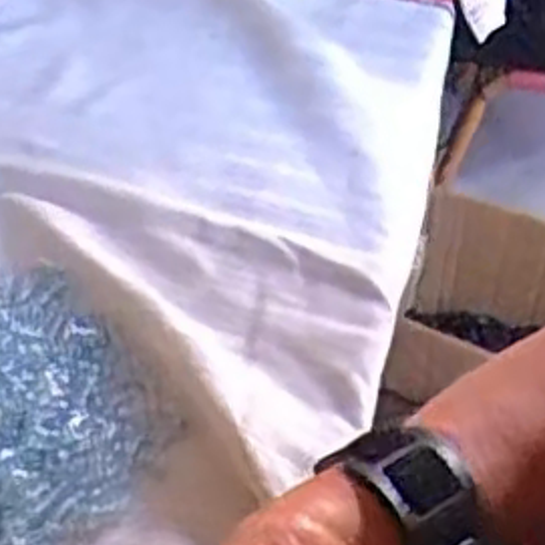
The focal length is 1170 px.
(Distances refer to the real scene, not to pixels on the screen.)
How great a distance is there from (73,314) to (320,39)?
267mm

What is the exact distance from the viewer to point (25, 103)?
2.096 feet

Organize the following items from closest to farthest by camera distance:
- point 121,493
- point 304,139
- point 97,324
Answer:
point 121,493 < point 97,324 < point 304,139

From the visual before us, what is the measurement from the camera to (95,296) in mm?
535

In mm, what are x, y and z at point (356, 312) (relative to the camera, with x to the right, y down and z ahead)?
(39, 18, 543)

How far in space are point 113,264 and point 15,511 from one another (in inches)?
5.73

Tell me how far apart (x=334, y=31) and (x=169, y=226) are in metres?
0.209

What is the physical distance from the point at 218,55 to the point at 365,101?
0.097m

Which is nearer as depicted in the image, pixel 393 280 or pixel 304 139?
pixel 393 280

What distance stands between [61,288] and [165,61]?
205mm

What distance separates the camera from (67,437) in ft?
1.533

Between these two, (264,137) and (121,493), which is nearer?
(121,493)

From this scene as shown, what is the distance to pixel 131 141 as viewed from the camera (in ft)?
2.046

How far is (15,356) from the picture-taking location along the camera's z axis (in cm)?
48.8

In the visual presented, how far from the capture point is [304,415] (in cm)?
49.6

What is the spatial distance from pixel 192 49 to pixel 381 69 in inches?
4.51

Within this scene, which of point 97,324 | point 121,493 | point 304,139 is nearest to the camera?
point 121,493

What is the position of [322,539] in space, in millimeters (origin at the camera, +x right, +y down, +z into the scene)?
(15, 77, 343)

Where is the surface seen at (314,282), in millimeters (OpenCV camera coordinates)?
(20, 5, 554)

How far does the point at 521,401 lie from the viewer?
408mm

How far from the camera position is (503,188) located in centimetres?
141.8

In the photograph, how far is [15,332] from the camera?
0.501 metres
